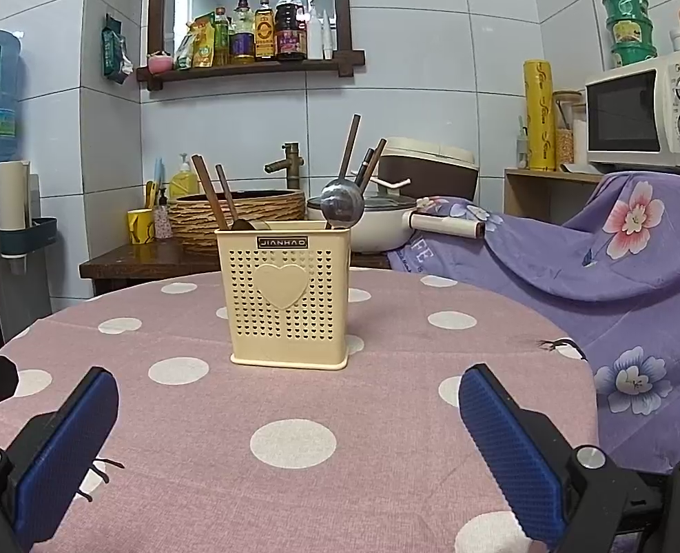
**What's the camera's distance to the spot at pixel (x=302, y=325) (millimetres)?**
452 millimetres

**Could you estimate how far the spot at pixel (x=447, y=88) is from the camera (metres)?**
1.324 metres

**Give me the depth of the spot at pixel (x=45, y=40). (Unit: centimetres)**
84.6 centimetres

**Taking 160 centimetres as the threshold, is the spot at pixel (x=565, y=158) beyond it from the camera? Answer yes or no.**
no

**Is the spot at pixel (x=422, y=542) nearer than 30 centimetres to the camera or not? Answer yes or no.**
yes

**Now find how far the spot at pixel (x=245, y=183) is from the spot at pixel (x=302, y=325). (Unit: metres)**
1.032 metres

